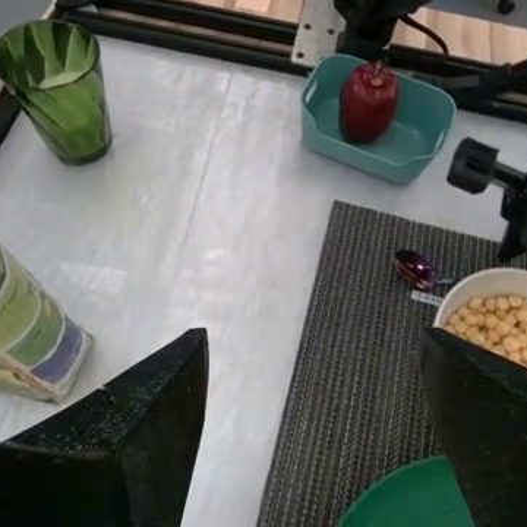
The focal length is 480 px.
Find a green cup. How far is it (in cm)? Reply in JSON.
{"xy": [44, 56], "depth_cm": 43.8}
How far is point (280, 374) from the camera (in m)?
0.414
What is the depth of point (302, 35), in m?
0.595
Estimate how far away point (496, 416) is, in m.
0.075
